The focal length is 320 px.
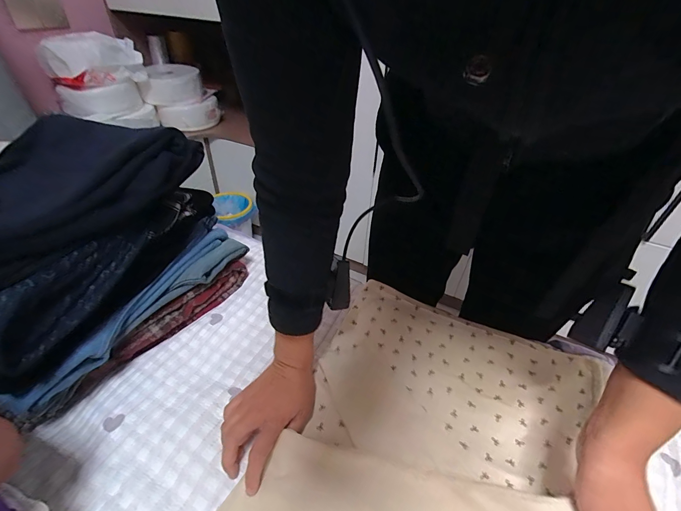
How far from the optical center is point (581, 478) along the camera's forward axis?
0.287 meters

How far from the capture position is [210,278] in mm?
550

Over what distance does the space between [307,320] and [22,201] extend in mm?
366

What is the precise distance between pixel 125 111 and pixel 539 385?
5.001ft

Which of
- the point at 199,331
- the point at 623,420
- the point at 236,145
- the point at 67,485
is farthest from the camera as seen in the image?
the point at 236,145

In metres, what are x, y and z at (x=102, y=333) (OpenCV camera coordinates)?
(-0.311, 0.102, 0.424)

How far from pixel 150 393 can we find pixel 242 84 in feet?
1.381

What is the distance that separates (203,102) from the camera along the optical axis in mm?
1409

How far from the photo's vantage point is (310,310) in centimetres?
39.7

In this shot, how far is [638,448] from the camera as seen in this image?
27.0 centimetres

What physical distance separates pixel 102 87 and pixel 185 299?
3.424 feet

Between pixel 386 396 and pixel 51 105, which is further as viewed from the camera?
pixel 51 105

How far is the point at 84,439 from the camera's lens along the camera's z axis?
40.8 cm

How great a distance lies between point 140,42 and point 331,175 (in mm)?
1513

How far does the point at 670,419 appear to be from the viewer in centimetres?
26.5

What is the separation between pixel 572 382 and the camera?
46.5 cm

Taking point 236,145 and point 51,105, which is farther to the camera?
point 236,145

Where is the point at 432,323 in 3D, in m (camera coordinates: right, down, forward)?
(0.153, 0.113, 0.537)

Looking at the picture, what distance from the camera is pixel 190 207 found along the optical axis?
51.8cm

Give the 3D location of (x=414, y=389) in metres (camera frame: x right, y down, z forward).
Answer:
(0.104, 0.189, 0.456)

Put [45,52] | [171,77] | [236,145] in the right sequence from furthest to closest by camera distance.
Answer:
[236,145] > [171,77] > [45,52]

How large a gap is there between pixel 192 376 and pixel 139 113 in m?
1.232
